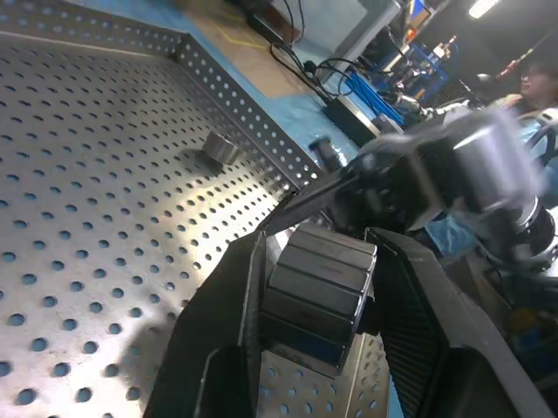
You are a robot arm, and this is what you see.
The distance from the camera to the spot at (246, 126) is 17.1in.
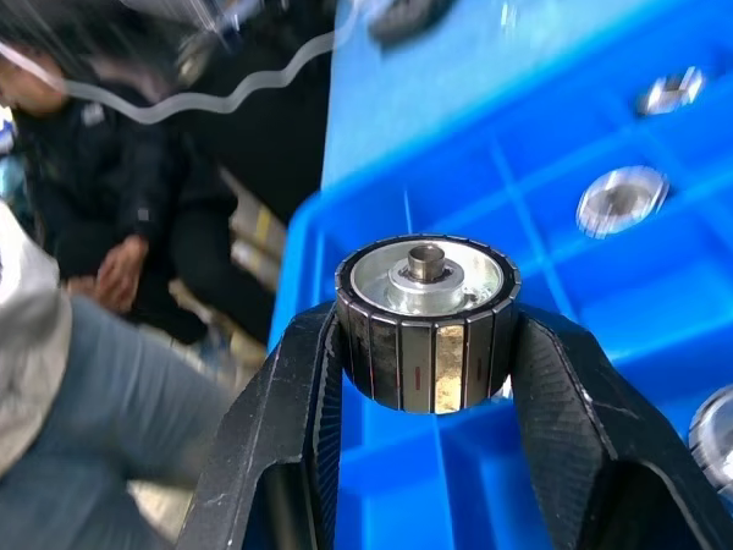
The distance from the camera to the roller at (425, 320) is 3.2in.
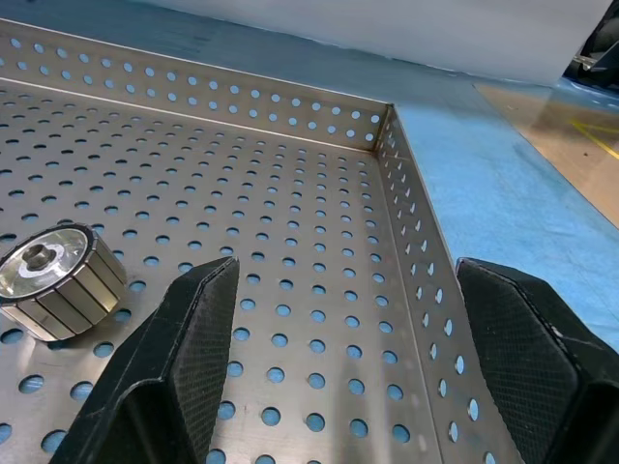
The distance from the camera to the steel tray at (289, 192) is 8.9in.
